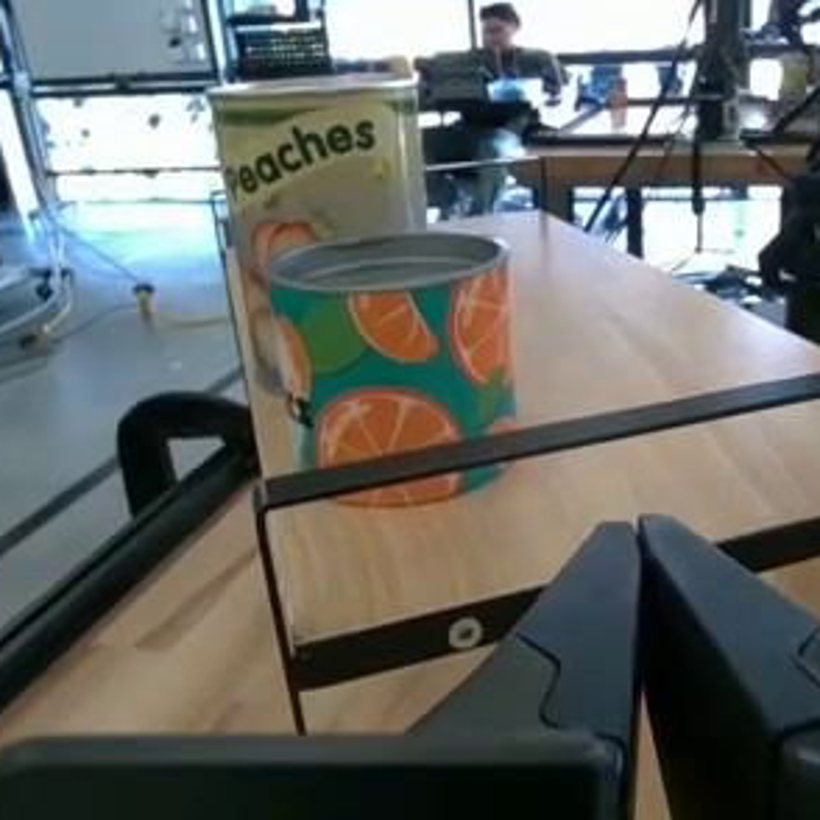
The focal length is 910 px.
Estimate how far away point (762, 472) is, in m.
0.24
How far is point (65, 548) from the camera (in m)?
2.03
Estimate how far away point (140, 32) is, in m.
4.05
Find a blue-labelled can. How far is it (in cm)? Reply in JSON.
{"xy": [391, 305], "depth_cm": 21.4}
